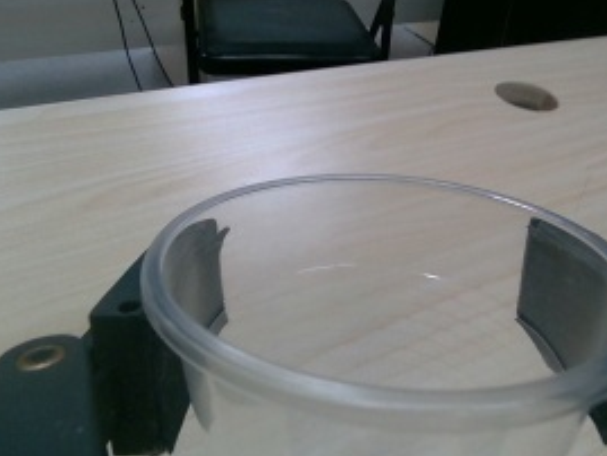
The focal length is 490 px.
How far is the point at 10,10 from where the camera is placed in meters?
1.15

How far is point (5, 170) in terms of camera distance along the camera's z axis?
25.9 centimetres

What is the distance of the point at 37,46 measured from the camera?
1218 mm

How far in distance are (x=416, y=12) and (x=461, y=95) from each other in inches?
58.77

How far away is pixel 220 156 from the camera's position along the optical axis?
0.28m

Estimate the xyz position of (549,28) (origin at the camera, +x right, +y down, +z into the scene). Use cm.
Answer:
(63.9, -51.9, 123.0)

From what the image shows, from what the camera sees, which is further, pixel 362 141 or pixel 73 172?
pixel 362 141

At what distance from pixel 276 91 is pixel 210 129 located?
0.07 metres

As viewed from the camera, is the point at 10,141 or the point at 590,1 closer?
the point at 10,141

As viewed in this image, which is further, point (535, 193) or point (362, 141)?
point (362, 141)

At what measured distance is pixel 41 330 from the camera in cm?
18.8

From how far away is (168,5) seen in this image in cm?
127.4

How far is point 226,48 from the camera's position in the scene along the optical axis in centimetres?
98.4

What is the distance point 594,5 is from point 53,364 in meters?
1.37

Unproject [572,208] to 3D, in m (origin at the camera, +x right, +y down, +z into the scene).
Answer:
(0.151, -0.011, 0.268)

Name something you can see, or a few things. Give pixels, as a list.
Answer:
- clear plastic cup (389, 400)

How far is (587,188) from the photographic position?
0.932 feet

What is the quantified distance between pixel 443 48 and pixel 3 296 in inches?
57.91
